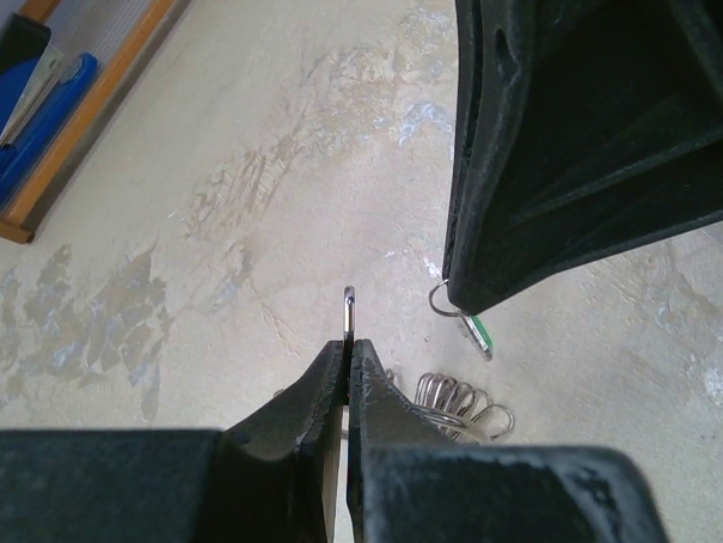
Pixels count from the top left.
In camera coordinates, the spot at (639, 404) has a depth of 19.2 centimeters.
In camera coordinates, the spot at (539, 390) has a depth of 20.8 centimeters.
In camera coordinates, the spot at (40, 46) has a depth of 37.5 centimeters.
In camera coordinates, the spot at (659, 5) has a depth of 7.0 centimeters.
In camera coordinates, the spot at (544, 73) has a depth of 8.5 centimeters.
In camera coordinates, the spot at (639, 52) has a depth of 8.4 centimeters.
